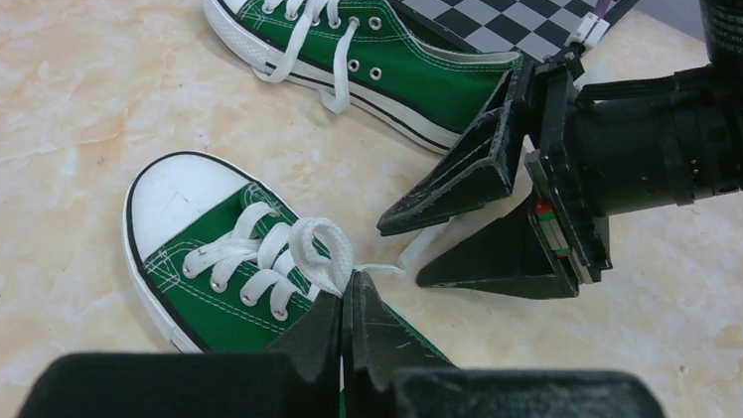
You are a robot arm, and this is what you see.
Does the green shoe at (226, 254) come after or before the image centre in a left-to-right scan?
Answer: Before.
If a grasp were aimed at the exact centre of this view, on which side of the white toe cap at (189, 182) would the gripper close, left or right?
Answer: Right.
